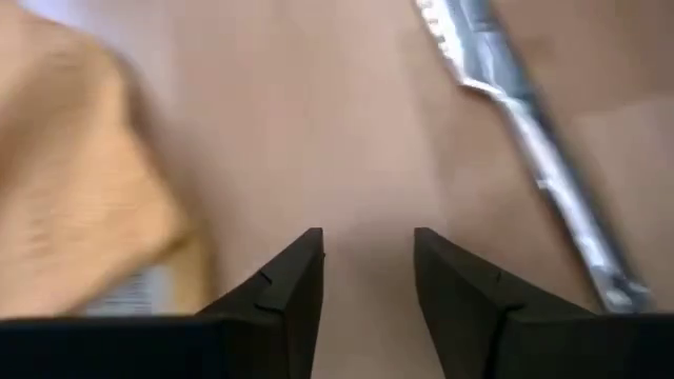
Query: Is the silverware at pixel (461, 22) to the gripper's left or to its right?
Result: Right, as far as I can tell.
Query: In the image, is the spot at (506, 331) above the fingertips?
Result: No.
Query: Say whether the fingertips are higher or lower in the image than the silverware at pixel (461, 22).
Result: In the image, the fingertips appear lower than the silverware at pixel (461, 22).
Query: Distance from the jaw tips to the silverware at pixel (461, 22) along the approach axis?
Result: About 0.043 m along the axis.
